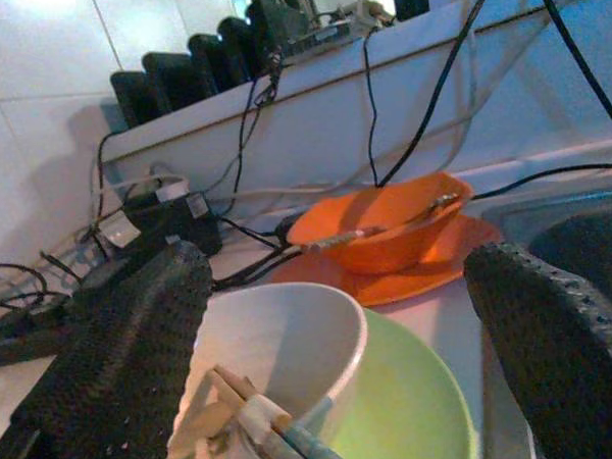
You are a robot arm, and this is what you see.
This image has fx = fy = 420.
Which has the larger depth value, the point at (177, 278) or the bowl at pixel (285, 344)?
(1) the point at (177, 278)
(2) the bowl at pixel (285, 344)
2
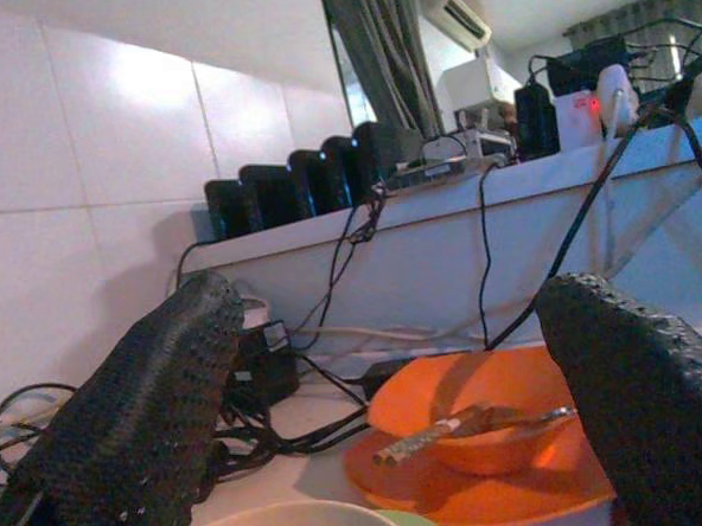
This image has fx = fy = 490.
Which has the larger depth value, the utensil at pixel (466, 427) or the point at (292, 507)?
(1) the point at (292, 507)
(2) the utensil at pixel (466, 427)
2
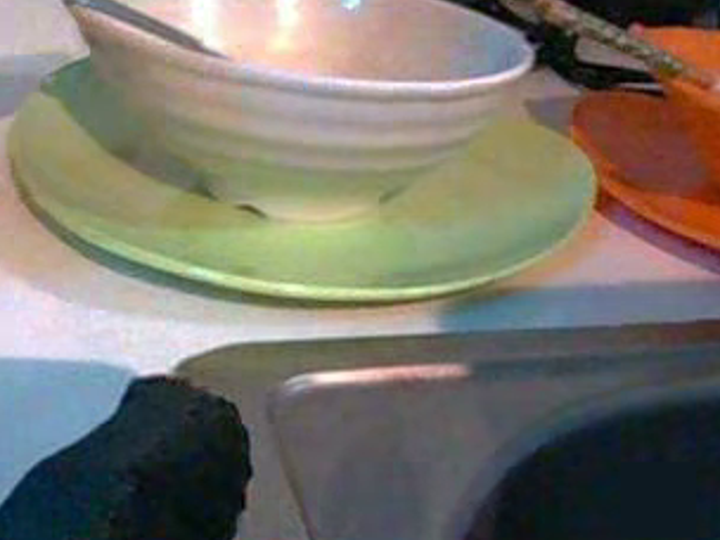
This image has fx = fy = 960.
Which has the larger depth value, the point at (493, 328) or the point at (230, 489)?
(1) the point at (230, 489)
(2) the point at (493, 328)
2
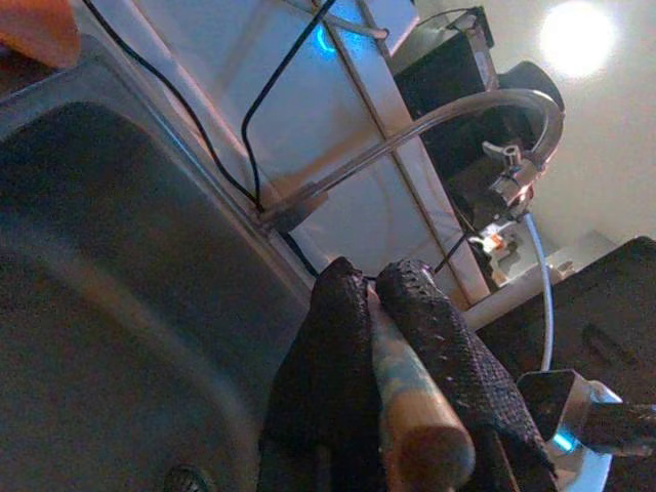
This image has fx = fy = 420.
Which has the larger depth value, the point at (58, 126) or the point at (249, 256)?
(1) the point at (58, 126)
(2) the point at (249, 256)
2
